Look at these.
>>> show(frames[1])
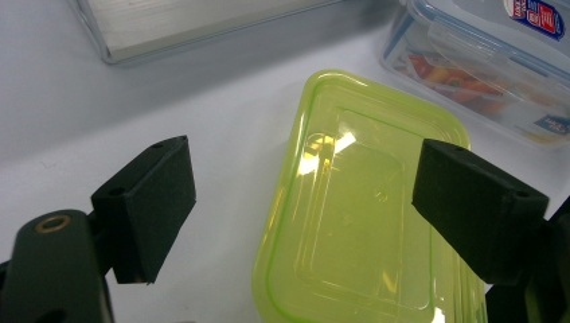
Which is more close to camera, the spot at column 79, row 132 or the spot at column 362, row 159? spot at column 79, row 132
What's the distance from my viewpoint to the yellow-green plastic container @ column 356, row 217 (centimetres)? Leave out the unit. 19.6
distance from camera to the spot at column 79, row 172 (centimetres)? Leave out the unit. 17.0
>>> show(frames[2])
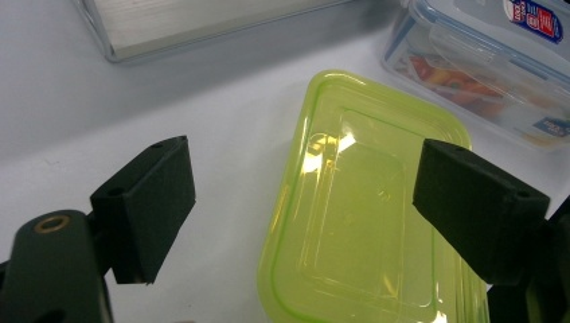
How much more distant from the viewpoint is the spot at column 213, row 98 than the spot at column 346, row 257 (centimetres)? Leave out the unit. 3.2
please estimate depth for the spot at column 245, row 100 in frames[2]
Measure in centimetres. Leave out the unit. 22.1
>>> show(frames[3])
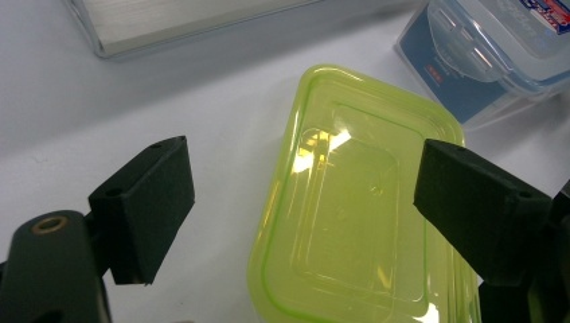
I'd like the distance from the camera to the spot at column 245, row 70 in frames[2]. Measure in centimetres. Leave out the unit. 23.4
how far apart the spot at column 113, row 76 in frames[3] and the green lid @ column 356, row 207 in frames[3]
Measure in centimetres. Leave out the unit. 19.1
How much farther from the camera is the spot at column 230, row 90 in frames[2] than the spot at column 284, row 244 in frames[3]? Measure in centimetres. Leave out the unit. 4.5
